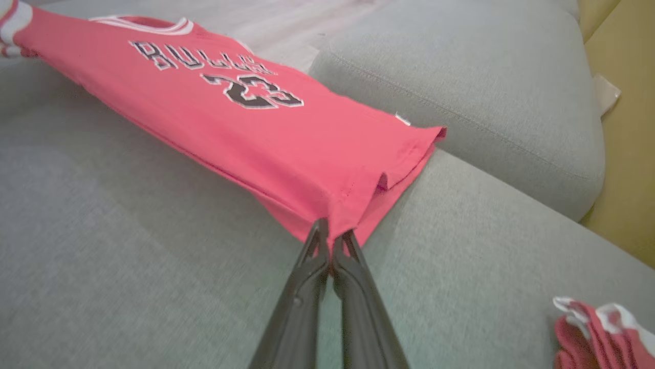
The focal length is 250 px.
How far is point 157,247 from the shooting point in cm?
16.3

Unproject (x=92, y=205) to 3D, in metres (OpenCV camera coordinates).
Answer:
(-0.166, 0.001, 0.173)

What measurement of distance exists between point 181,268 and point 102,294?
45 millimetres

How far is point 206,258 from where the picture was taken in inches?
6.41

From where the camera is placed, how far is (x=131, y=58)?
0.739 ft

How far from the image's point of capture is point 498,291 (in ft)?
0.60

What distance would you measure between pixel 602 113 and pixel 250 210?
0.78 metres

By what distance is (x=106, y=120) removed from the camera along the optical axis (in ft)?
0.72

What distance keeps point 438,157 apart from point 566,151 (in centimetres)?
27.2

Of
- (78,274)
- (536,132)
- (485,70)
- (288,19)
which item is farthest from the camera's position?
(288,19)

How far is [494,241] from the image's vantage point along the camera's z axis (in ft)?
0.70

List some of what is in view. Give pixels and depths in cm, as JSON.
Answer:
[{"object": "folded red hem", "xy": [265, 127], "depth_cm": 21.2}, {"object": "grey back cushion", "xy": [475, 97], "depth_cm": 40.9}]

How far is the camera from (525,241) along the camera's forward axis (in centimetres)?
22.3

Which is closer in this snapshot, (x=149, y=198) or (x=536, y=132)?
(x=149, y=198)

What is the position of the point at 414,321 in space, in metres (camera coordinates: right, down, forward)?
(0.056, 0.075, 0.160)

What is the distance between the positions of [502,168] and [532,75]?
0.25m

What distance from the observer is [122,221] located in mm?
170

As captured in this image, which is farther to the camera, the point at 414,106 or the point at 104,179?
the point at 414,106
